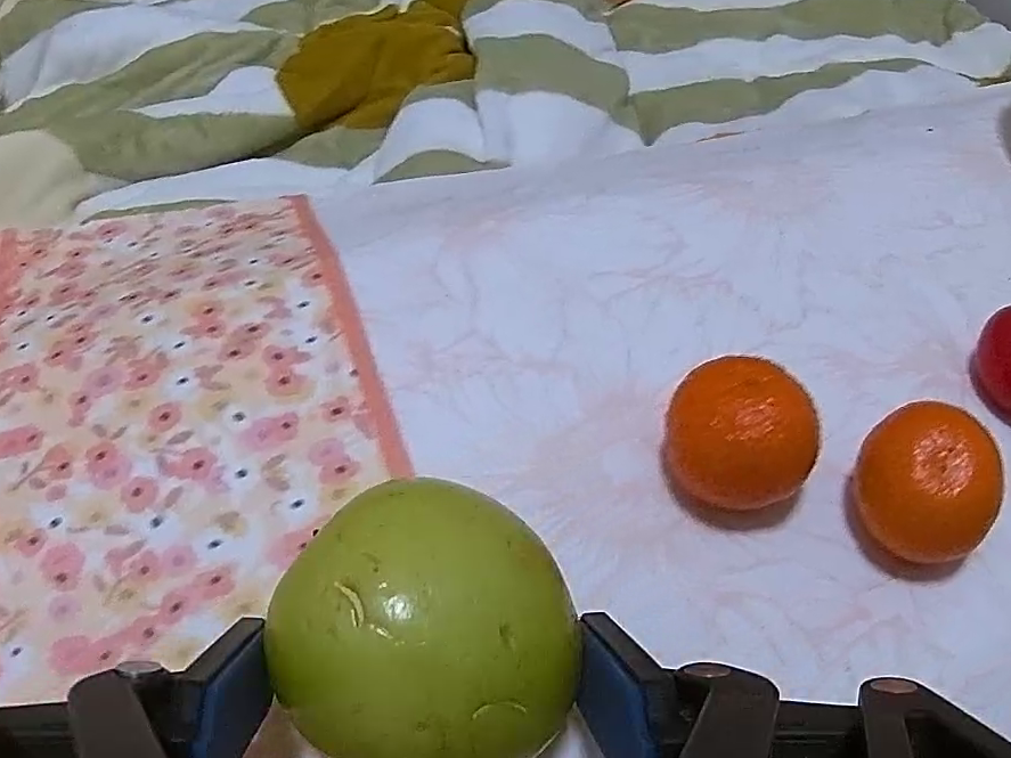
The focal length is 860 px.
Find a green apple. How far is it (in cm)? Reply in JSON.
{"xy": [422, 627], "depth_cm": 12.5}
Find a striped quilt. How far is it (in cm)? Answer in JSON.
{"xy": [358, 21], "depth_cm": 65.6}
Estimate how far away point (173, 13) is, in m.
0.650
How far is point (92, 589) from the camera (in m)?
0.184
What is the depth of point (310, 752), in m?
0.163
